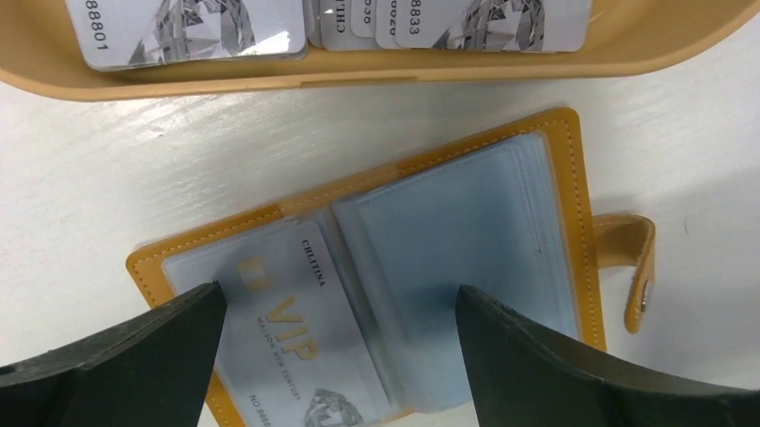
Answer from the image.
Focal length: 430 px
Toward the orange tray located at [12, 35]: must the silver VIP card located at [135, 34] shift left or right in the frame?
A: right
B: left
B

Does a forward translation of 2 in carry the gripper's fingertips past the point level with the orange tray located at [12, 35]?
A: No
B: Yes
B

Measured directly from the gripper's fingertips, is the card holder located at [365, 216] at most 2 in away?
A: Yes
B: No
A

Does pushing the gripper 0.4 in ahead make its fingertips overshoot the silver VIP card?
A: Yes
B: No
B

